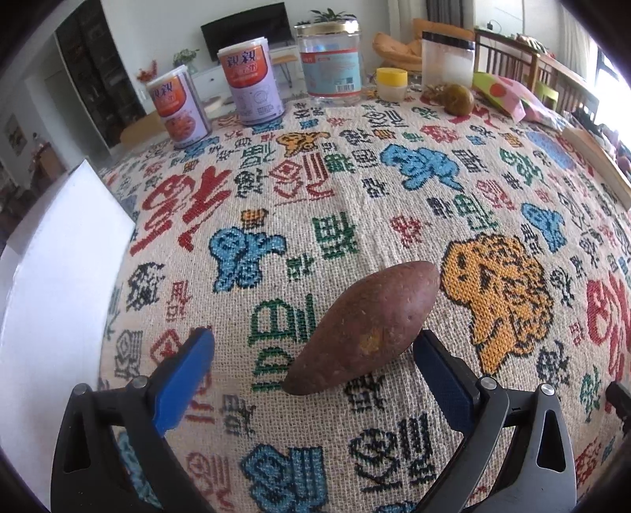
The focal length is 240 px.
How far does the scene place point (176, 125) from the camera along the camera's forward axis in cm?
26.3

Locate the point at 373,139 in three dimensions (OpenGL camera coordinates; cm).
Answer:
(6.3, 12.7, -22.5)

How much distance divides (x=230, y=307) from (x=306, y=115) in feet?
0.846

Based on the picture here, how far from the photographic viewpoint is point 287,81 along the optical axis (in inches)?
76.09

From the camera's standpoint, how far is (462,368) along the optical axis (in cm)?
7.3

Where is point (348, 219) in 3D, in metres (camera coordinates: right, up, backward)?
(0.025, 0.029, -0.166)

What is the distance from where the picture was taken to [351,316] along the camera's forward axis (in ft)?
0.321

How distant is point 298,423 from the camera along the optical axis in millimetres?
103

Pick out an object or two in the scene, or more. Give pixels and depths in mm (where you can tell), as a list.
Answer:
- clear jar [329,59]
- white tray [59,276]
- frosted container [448,63]
- round green-brown fruit [458,99]: 224 mm
- patterned tablecloth [355,197]: 177 mm
- brown sweet potato [365,330]: 94 mm

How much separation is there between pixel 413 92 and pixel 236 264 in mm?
380

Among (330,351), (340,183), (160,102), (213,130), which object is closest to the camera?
(330,351)

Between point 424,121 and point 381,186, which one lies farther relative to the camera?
point 424,121

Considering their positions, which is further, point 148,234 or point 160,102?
point 160,102

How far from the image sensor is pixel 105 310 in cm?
15.4

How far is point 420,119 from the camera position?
24.5cm

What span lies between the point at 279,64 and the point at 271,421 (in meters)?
2.619

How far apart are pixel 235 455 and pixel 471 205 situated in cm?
23.2

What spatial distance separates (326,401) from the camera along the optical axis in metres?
0.107
